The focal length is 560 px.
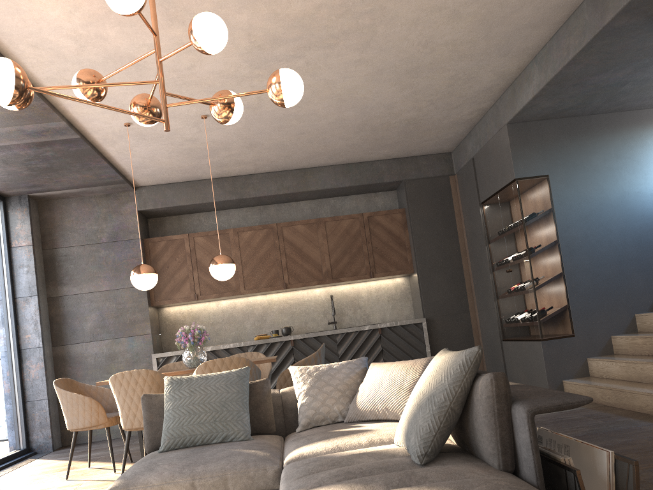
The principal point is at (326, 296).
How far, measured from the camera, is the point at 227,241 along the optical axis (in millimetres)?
7222

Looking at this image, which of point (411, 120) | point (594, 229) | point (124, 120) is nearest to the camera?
point (124, 120)

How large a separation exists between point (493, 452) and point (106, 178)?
5.74 meters

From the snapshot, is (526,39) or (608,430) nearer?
(608,430)

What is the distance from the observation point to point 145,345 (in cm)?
691

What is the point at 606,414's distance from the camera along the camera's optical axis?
4400 millimetres

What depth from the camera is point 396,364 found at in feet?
10.9

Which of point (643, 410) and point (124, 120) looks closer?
point (643, 410)

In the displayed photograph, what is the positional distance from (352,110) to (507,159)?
1653 mm

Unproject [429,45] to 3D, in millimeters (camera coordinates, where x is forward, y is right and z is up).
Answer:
(4449, 814, 1982)

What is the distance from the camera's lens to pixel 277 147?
630cm

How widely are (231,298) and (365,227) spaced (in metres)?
2.00

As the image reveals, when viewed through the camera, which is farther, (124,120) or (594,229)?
(594,229)

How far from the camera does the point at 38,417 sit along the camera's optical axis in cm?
645

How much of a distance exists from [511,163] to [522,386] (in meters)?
3.85

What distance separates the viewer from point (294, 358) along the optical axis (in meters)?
7.50

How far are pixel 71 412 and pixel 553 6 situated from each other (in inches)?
194

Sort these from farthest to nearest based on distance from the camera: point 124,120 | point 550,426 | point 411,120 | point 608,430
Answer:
point 411,120 > point 124,120 > point 550,426 > point 608,430

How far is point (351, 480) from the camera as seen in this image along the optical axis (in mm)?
1993

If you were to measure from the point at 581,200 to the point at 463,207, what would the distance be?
5.63 feet

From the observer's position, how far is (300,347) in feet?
22.8

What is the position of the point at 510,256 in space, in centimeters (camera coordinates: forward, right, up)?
(598, 195, 43)

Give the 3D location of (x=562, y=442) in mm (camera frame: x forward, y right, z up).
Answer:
(2302, 966, -596)
